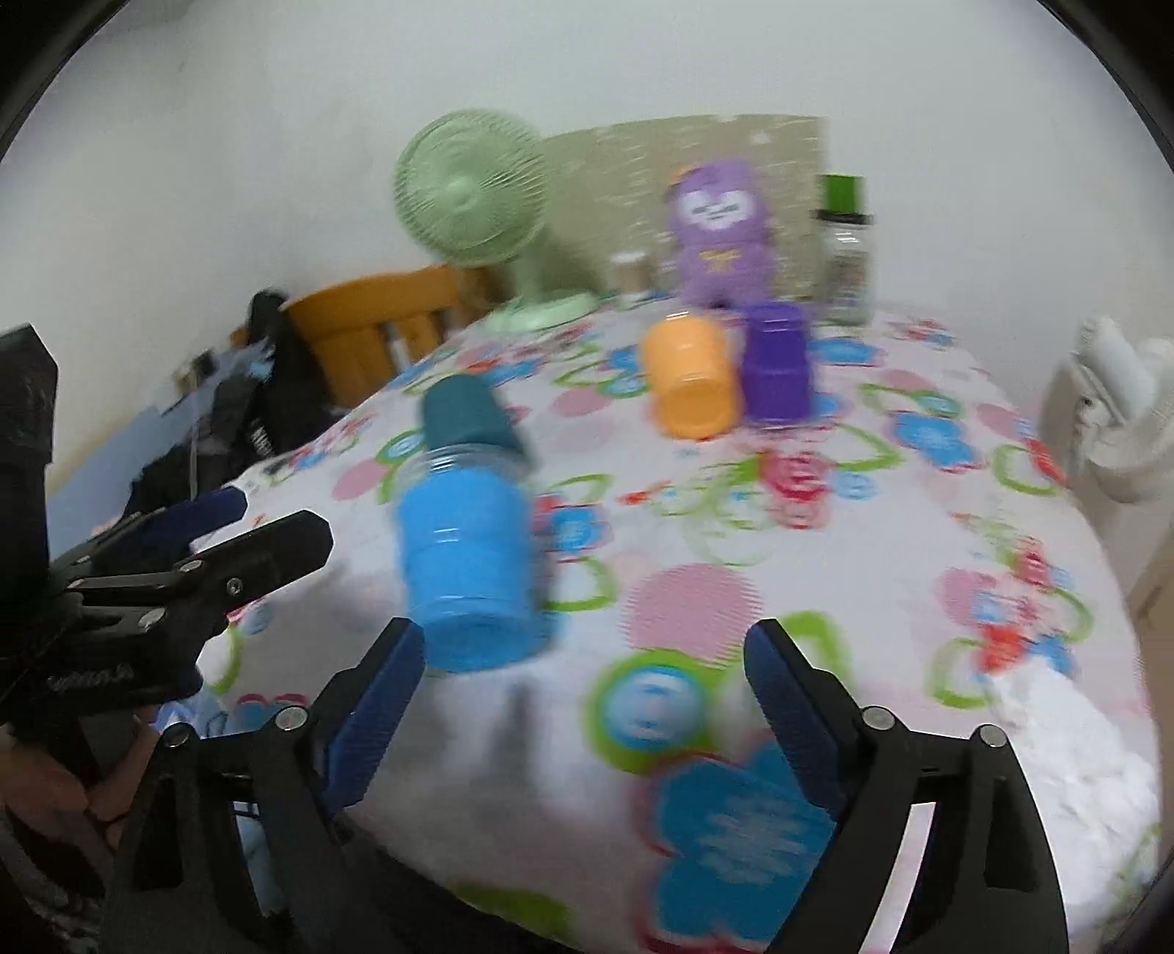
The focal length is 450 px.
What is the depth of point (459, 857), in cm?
12.2
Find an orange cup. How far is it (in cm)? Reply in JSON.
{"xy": [690, 376], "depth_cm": 27.5}
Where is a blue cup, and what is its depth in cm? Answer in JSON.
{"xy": [467, 548], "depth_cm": 17.4}
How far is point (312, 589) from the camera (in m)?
0.249
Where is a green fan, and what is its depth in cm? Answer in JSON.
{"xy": [470, 177], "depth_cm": 42.3}
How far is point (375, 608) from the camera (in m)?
0.229
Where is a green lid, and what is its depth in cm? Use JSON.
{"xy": [841, 190], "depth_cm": 35.4}
